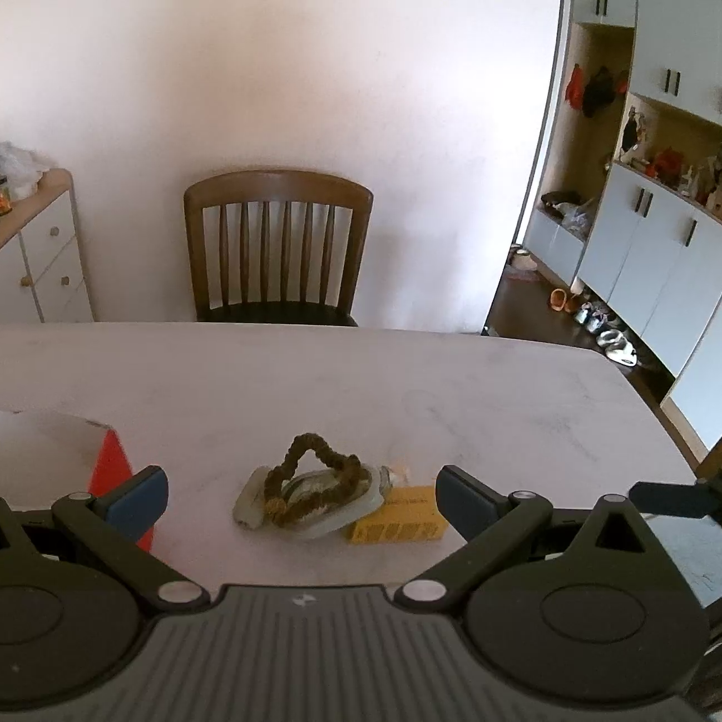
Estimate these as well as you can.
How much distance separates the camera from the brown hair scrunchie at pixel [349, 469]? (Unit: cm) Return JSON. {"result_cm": 26.4}
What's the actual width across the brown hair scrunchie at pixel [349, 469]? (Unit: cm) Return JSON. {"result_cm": 6.4}
